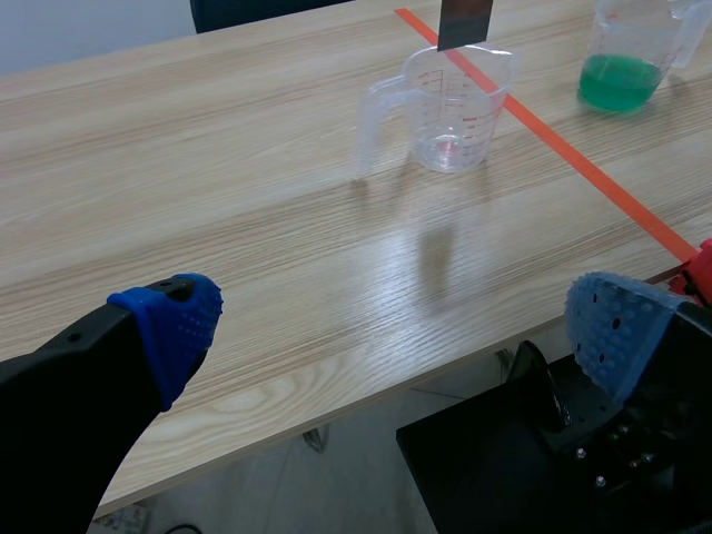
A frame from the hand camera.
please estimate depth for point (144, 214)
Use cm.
It's roughly 39.4 cm from the lens.
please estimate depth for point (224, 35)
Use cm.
It's roughly 61.2 cm from the lens.
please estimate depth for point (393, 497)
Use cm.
It's roughly 90.9 cm from the lens.
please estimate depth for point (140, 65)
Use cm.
It's roughly 56.9 cm from the lens.
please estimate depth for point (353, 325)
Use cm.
It's roughly 31.6 cm from the lens.
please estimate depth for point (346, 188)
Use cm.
It's roughly 40.5 cm from the lens.
